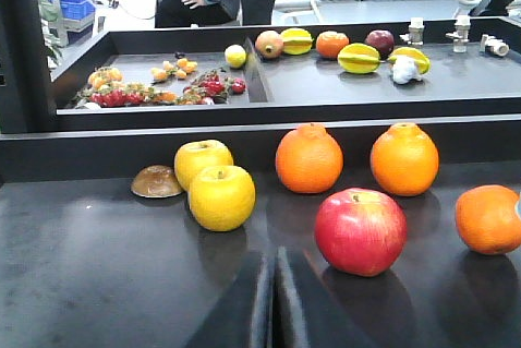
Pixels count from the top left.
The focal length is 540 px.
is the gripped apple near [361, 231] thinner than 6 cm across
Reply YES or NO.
NO
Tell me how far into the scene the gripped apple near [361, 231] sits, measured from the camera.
The camera depth at the gripped apple near [361, 231] is 54.7 cm.
